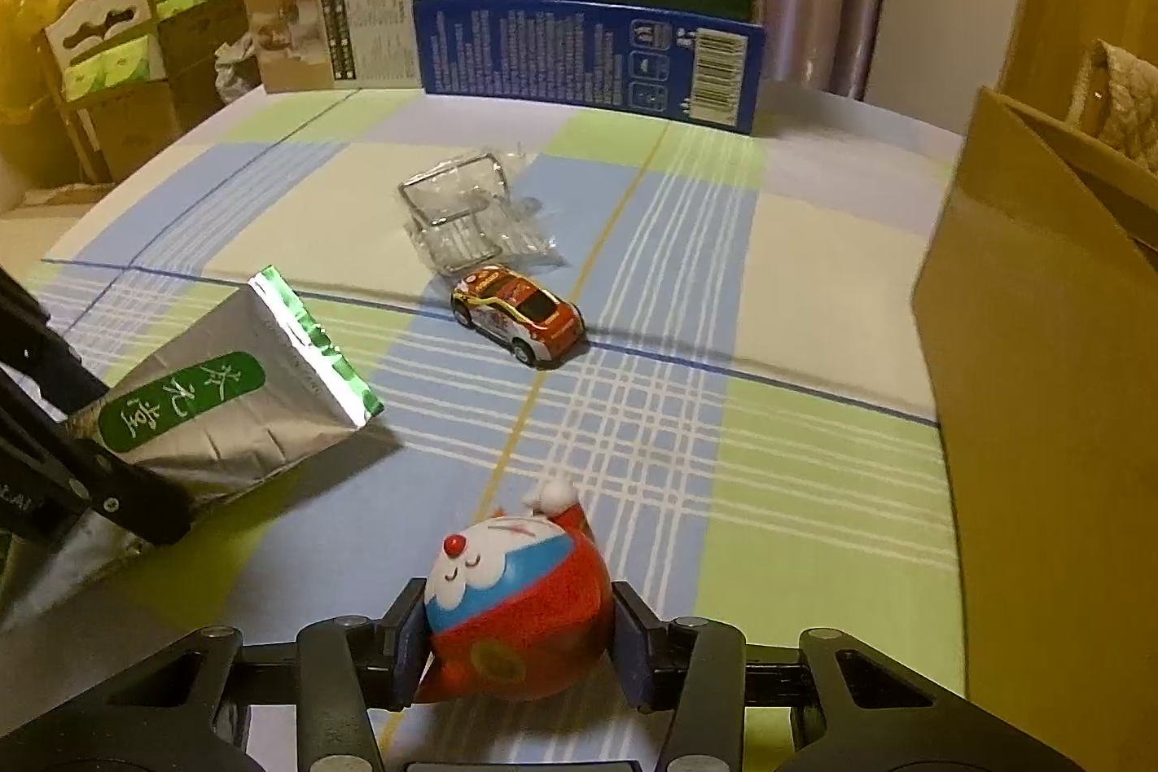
Operator: Which should you avoid if you want the larger object, the cardboard box at (x=327, y=19) or the car?
Robot: the car
Operator: Two boxes are each made to snugly fit one item, the cardboard box at (x=327, y=19) or the car. Which box is made for the cardboard box at (x=327, y=19), the smaller box or the bigger box?
Robot: the bigger box
